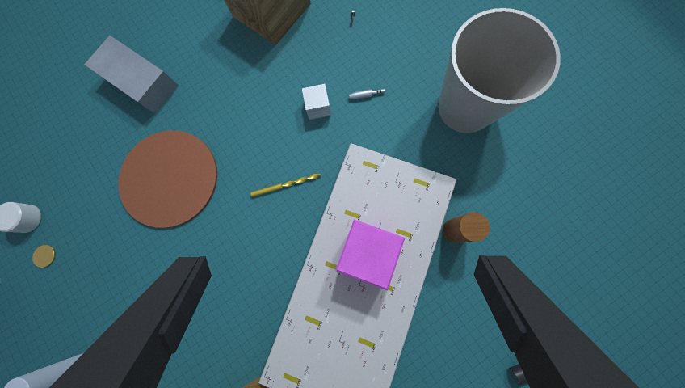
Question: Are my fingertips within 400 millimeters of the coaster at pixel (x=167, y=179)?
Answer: Yes

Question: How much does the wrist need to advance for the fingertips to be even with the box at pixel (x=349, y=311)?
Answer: 95 millimeters

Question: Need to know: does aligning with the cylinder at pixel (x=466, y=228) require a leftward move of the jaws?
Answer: No

